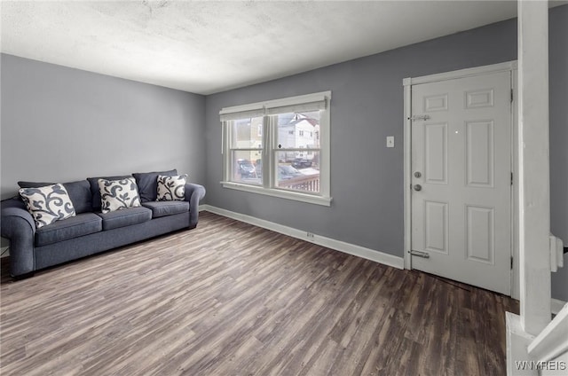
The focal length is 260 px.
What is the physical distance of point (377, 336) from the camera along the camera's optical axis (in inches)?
71.6

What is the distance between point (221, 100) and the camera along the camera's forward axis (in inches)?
194

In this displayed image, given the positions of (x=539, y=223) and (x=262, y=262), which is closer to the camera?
(x=539, y=223)

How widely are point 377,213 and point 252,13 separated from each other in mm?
2386

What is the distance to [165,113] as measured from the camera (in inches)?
183

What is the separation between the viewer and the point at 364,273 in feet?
9.02

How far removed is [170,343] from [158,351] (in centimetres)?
9

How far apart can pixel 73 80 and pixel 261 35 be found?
2878mm

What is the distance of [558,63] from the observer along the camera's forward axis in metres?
2.01

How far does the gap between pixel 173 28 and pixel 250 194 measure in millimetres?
2689

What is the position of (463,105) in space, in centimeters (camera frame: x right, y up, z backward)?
(169, 78, -243)

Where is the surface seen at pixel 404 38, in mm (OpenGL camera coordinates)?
(1202, 1495, -2586)

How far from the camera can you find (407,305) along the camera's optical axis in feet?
7.13

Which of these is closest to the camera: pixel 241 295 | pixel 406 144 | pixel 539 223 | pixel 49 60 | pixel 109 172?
pixel 539 223

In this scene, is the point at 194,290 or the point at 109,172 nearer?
the point at 194,290

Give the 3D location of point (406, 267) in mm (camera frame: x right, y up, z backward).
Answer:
(1341, -867, -2822)

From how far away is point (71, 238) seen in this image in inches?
114

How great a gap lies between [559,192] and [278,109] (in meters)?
3.20

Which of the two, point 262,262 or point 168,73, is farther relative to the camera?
point 168,73

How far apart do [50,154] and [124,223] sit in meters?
1.40

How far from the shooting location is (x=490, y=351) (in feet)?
5.47

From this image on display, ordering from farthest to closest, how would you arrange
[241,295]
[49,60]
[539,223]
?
[49,60]
[241,295]
[539,223]

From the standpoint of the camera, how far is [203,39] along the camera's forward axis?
2.65m
